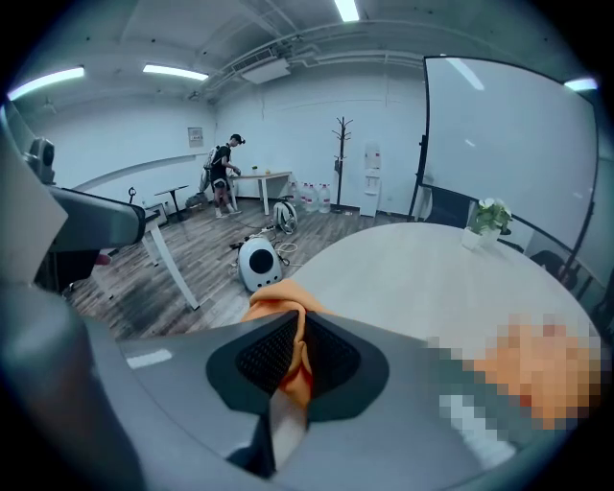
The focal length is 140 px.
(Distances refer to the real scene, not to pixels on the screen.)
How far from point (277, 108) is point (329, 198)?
7.516ft

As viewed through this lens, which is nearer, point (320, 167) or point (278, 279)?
point (278, 279)

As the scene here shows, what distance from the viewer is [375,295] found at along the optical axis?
17.6 centimetres

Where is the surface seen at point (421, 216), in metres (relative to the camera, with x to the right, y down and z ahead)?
(2.127, -0.460, 2.202)

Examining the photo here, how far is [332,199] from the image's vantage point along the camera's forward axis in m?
2.816

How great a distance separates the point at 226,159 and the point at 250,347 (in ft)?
9.625

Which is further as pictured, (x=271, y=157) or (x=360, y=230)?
(x=271, y=157)

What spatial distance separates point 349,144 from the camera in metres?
2.250

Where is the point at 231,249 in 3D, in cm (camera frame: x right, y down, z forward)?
(-87.3, 10.0, 163.7)

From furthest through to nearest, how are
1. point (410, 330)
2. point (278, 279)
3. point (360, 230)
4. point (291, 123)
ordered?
point (291, 123), point (360, 230), point (278, 279), point (410, 330)

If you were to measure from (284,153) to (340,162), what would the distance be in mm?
1262

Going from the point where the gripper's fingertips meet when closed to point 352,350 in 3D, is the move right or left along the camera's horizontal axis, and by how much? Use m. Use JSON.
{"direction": "right", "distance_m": 0.033}

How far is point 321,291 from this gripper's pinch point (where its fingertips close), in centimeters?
8.7

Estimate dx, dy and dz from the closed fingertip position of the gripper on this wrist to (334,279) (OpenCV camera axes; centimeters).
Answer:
(5.1, 0.3, 10.0)

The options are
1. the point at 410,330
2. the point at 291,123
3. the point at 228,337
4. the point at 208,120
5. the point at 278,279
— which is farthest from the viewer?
the point at 208,120

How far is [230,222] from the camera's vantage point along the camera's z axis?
7.774ft

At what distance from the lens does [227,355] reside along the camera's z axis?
59 mm

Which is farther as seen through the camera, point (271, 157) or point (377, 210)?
point (271, 157)

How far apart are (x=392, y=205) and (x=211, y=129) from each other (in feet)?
16.425

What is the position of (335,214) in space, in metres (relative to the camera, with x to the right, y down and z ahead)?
(0.577, -0.511, 2.664)

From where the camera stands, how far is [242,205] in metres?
3.266

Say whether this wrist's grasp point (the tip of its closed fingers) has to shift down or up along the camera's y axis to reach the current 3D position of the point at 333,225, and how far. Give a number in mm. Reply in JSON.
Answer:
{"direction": "up", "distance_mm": 293}

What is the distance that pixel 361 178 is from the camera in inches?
95.24

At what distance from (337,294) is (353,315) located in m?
0.035

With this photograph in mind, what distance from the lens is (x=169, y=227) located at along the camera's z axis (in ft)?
7.512

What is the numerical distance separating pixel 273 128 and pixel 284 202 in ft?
7.009

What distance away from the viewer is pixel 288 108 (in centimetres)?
238.2
